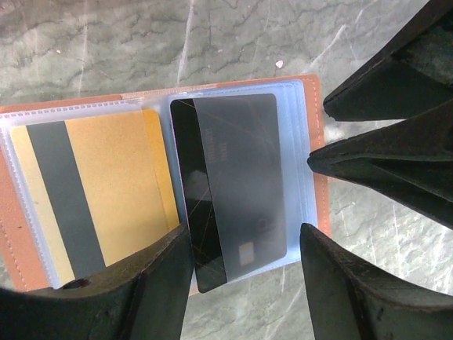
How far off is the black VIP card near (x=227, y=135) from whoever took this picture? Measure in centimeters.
14 cm
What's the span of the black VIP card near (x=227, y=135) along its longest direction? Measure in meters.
0.09 m
